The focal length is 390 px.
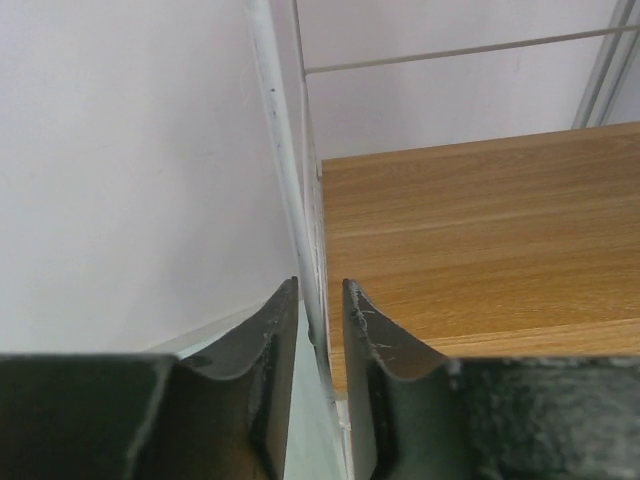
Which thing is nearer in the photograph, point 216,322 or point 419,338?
point 419,338

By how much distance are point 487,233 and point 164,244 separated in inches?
13.03

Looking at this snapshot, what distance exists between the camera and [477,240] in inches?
8.83

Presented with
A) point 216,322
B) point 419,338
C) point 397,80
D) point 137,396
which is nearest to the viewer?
point 137,396

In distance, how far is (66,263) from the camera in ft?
1.275

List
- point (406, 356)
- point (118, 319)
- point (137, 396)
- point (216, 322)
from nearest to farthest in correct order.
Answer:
point (137, 396) → point (406, 356) → point (118, 319) → point (216, 322)

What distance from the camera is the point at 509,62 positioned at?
0.471 m

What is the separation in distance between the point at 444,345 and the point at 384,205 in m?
0.110

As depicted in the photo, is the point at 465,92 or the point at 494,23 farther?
the point at 465,92

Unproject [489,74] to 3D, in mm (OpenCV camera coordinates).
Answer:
(201, -204, 469)

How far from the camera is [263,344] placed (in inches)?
3.40

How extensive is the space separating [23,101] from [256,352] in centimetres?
33.3

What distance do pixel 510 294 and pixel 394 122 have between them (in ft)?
1.008

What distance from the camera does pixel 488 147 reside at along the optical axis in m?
0.294

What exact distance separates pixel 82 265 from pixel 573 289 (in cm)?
42.4

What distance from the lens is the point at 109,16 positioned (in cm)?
28.8

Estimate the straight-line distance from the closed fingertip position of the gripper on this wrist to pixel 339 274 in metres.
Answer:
0.071

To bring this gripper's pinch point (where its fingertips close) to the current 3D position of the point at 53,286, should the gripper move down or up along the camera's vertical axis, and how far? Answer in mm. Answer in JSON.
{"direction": "down", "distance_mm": 27}

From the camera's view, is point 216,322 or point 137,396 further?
point 216,322

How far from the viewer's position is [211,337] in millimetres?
500

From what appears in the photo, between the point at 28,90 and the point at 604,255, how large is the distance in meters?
0.402

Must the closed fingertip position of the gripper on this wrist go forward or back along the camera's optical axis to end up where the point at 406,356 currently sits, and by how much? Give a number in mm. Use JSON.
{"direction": "back", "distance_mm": 71}

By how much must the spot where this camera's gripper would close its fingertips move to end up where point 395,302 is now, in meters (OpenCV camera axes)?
(0.039, 0.013, 0.050)

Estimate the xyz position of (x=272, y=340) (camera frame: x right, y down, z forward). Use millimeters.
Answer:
(-12, 22, 90)

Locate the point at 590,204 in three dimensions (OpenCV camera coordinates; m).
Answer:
(0.161, -0.023, 0.233)

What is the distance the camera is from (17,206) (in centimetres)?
34.0

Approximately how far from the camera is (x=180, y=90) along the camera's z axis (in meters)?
0.338
